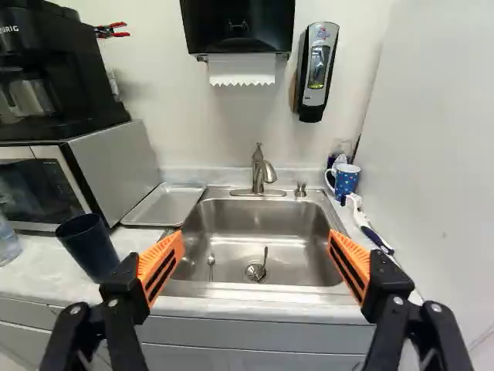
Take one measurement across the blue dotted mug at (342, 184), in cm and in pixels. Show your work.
Physical span ≈ 14.0 cm
Edge pixels: (336, 198), (352, 165)
Span in pixels = √((352 − 336)² + (198 − 165)²) = 37 px
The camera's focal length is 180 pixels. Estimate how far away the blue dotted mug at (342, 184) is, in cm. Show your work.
Depth = focal length × physical span / span in pixels = 180 × 14.0 / 37 = 68.1 cm
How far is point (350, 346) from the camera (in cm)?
44.1
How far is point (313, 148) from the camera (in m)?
0.80
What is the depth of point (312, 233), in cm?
74.2
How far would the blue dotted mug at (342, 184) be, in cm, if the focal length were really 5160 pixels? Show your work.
Depth = focal length × physical span / span in pixels = 5160 × 14.0 / 37 = 1952.4 cm
